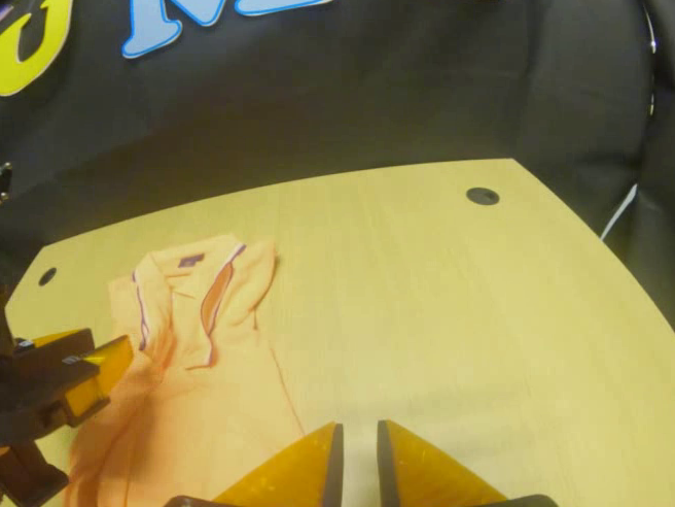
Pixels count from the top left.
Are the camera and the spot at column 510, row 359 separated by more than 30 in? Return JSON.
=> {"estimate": false}
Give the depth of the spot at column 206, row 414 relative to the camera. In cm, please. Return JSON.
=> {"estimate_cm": 26.5}
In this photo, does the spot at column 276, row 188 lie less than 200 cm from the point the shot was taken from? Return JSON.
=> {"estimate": true}
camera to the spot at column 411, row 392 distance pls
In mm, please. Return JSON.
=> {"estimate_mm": 266}
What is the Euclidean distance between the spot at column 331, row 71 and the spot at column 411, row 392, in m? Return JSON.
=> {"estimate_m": 0.538}
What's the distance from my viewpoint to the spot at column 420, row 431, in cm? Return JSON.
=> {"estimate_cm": 23.2}
